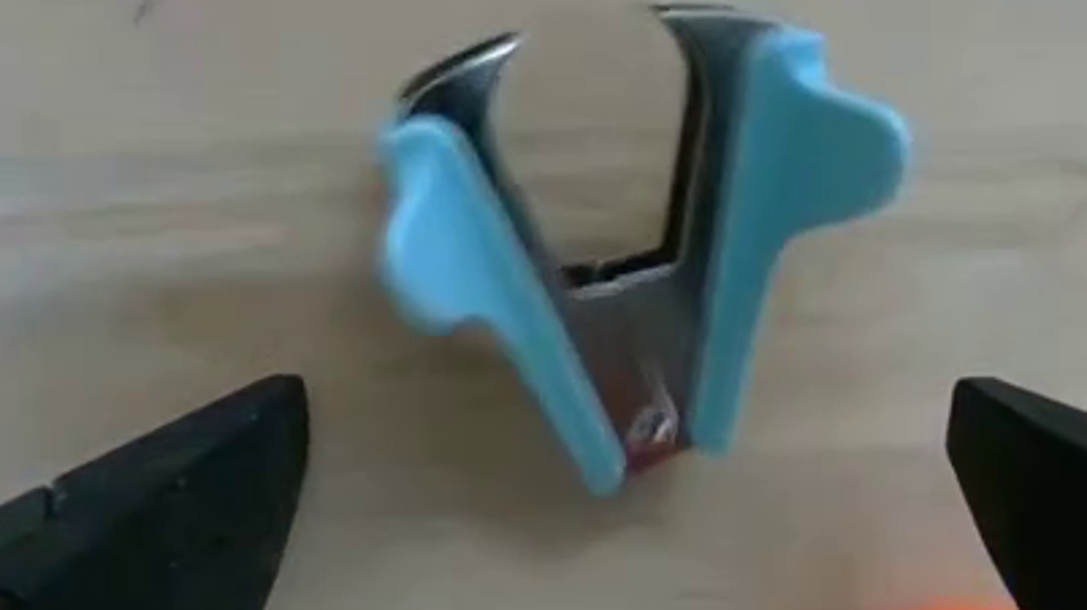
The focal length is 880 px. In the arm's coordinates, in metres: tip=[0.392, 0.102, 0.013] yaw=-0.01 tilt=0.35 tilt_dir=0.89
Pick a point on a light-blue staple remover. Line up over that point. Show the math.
Light-blue staple remover: at (627, 332)
Where the gripper would land: (627, 420)
Error right in the picture ≈ -0.003 m
Error up in the picture ≈ 0.012 m
Picture right, in the arm's axes = (cos(yaw), sin(yaw)) = (cos(-0.01), sin(-0.01)) = (1.000, -0.010)
Picture up, in the arm's axes = (-sin(yaw), cos(yaw)) = (0.010, 1.000)
Move = error right × picture right + error up × picture up = -0.003 × (1.000, -0.010) + 0.012 × (0.010, 1.000) = (-0.003, 0.012) m
Target = tip + move = (0.392, 0.102) + (-0.003, 0.012) = (0.389, 0.114) m
Distance to move = √((-0.003)² + 0.012²) = 0.012 m
Lined up to begin with (within 0.02 m)? 0.012 < 0.02, so yes
